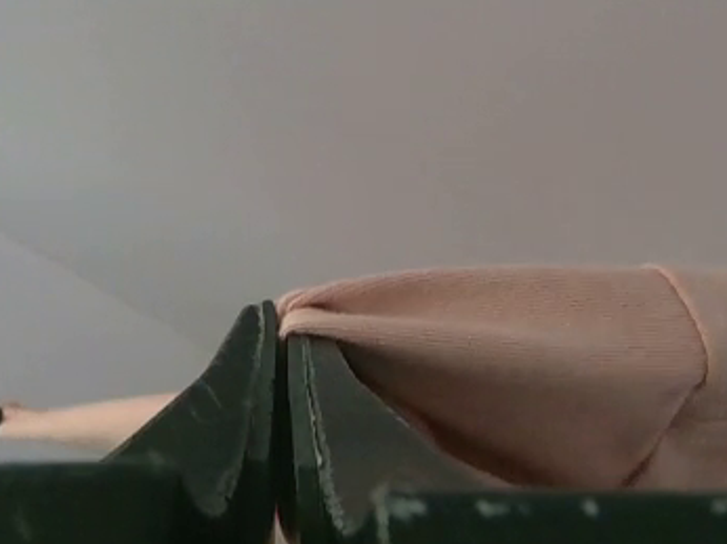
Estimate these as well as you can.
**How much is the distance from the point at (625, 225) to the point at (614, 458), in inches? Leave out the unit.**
13.0

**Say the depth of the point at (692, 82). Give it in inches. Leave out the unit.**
14.6

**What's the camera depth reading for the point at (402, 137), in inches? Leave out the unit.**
18.8

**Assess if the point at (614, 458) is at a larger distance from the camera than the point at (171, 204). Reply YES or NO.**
NO.

